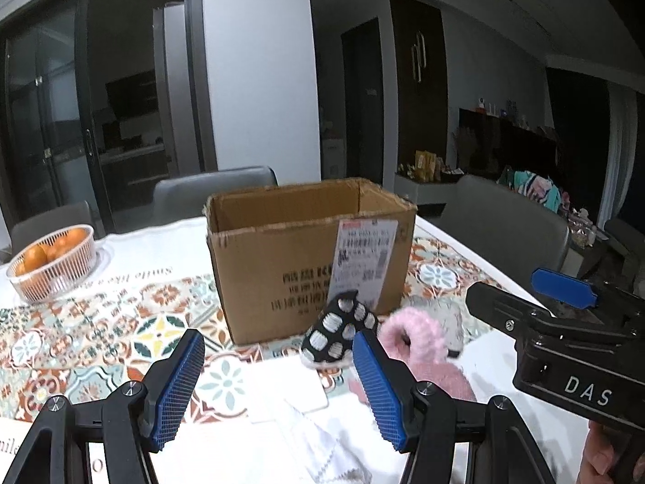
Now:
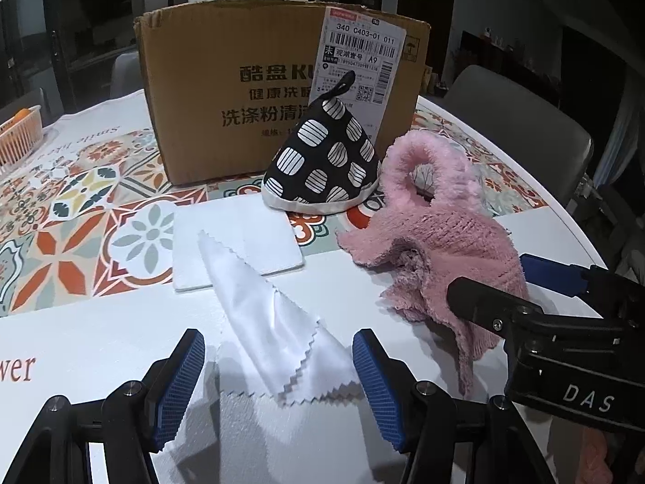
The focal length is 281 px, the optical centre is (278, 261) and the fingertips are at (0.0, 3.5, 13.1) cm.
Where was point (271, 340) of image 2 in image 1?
[310, 451]
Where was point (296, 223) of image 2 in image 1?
[323, 376]
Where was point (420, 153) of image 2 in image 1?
[401, 329]
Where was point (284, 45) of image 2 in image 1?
[311, 255]
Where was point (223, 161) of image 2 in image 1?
[271, 329]
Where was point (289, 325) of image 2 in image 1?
[321, 442]
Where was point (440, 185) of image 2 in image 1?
[413, 351]
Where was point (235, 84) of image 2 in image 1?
[279, 284]
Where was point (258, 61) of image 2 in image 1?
[294, 268]
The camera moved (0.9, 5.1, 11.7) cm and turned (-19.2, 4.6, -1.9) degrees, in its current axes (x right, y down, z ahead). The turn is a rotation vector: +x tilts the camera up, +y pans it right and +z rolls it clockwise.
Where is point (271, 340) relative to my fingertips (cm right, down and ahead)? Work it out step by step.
Match in image 1: (310, 451)
Lens distortion: too large to triangulate
Depth ≈ 13.0 cm
Right of the camera = (x - centre x) * depth / focal length = (271 - 278) * 13.0 / 281 = -0.3 cm
Down from the camera = (y - centre y) * depth / focal length = (340 - 261) * 13.0 / 281 = 3.7 cm
Offset = (right, down, depth) - fingertips = (-0.3, 3.7, 13.0) - (0.0, 3.5, 13.1) = (-0.3, 0.2, -0.1) cm
Between the fingers? yes
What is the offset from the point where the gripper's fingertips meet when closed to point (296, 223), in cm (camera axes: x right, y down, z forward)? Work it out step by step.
Match in image 1: (323, 376)
Lens distortion: too large to triangulate
Depth ≈ 19.5 cm
Right of the camera = (x - centre x) * depth / focal length = (296 - 278) * 19.5 / 281 = 1.2 cm
Down from the camera = (y - centre y) * depth / focal length = (223 - 261) * 19.5 / 281 = -2.6 cm
Offset = (right, down, depth) - fingertips = (1.2, -2.6, 19.5) - (0.0, 3.5, 13.1) = (1.2, -6.1, 6.4) cm
Between the fingers? no
